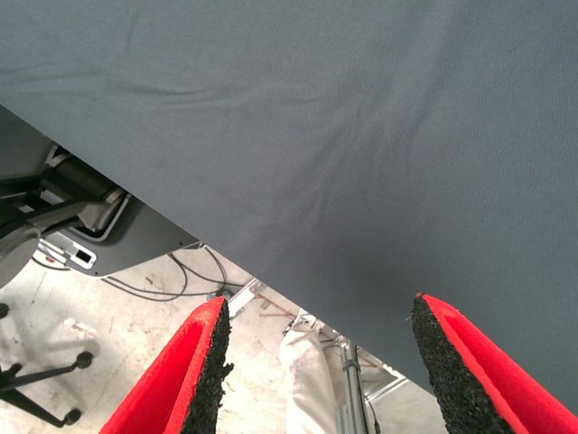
Operator: From this vantage point, how far off is the surface at (213,276) in meters? No need to be exact. Digits only.
Robot: 1.39
Operator: From this vantage point, how far off is the surface at (537,127) in meters? No need to be exact. Digits only.
Robot: 0.23
Operator: From this vantage point, how far off is the surface at (173,113) in meters? No need to be exact. Digits only.
Robot: 0.24
Operator: From this vantage point, how far off is the surface at (321,225) in meters? No need to be exact. Digits only.
Robot: 0.27
Operator: From this vantage point, how far off is the surface at (273,354) in meters? No need to be exact. Digits only.
Robot: 1.51
